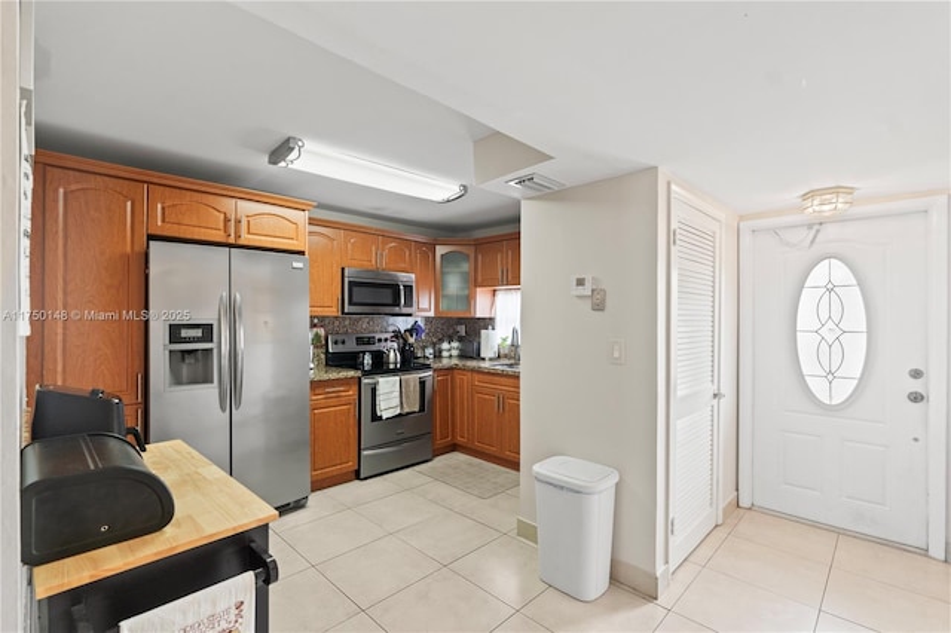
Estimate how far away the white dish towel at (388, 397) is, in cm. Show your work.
Opposite edges: (387, 376), (388, 418)
Physical size ≈ 36.0 cm
Apparent size = √((388 − 387)² + (418 − 376)²) = 42 px
Focal length ≈ 460 px
Depth = focal length × physical size / apparent size = 460 × 36.0 / 42 = 394.3 cm
